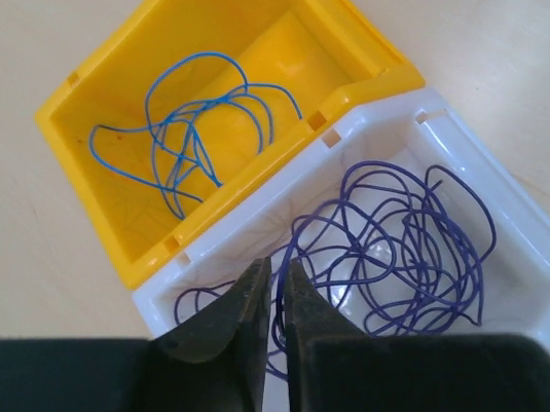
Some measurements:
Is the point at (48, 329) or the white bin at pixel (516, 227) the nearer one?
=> The white bin at pixel (516, 227), I think.
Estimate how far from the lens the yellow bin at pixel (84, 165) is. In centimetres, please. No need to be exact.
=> Close to 22 centimetres.
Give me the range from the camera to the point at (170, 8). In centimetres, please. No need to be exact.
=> Around 22 centimetres.
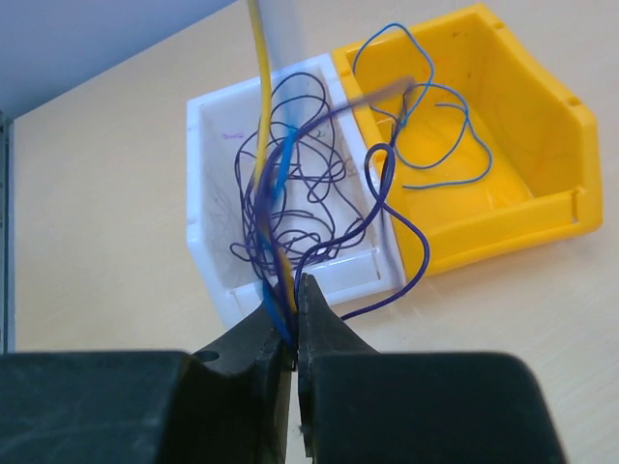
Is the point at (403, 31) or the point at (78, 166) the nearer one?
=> The point at (403, 31), I think.
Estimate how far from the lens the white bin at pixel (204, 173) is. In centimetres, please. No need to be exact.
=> Close to 26 centimetres.
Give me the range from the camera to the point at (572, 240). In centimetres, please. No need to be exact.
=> Around 25 centimetres.
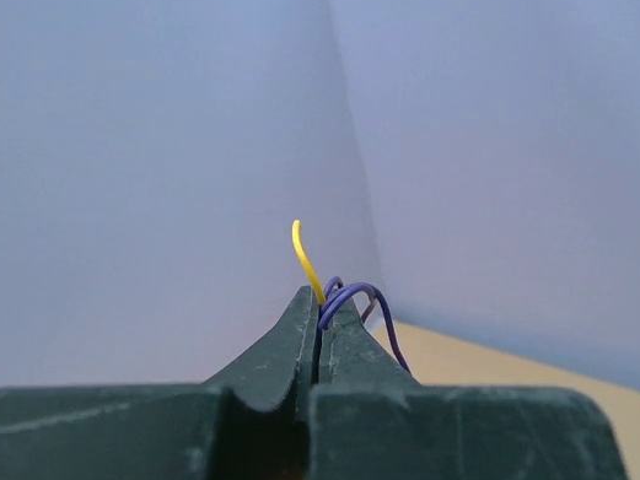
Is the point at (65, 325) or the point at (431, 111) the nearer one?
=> The point at (65, 325), I think.
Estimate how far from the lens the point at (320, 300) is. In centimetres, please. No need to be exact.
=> Close to 13 centimetres.
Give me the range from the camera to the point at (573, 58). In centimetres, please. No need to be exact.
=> Around 64 centimetres.
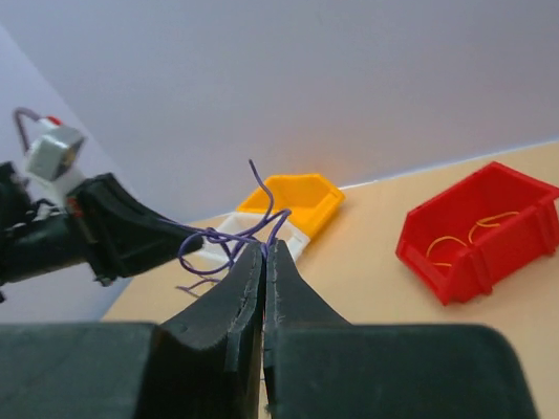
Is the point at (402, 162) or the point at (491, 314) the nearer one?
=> The point at (491, 314), I think.
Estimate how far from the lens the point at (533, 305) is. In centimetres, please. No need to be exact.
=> Close to 45 centimetres.
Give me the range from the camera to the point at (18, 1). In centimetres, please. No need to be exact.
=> Around 85 centimetres.
